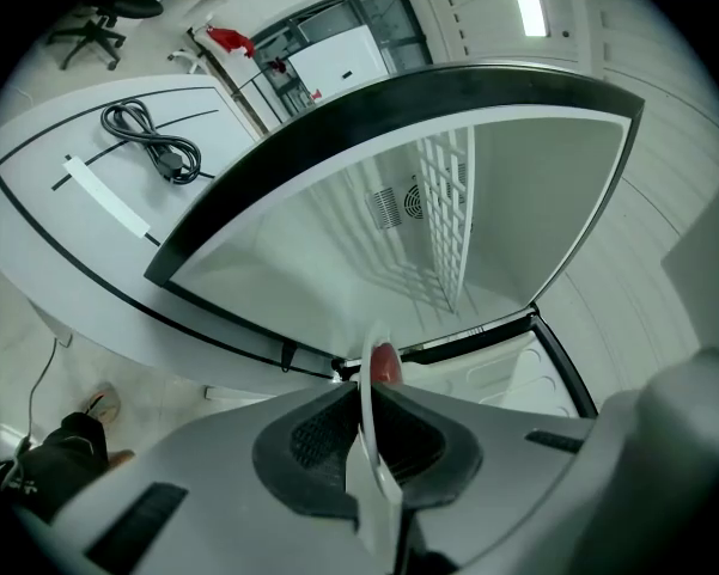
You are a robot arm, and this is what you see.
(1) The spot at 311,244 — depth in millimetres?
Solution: around 357 millimetres
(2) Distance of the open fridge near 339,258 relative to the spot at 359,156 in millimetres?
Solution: around 346 millimetres
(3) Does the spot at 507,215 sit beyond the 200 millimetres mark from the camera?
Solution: yes
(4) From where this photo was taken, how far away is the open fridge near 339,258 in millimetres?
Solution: around 409 millimetres
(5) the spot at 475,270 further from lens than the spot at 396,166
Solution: yes
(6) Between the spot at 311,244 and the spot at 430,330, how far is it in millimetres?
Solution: around 302 millimetres
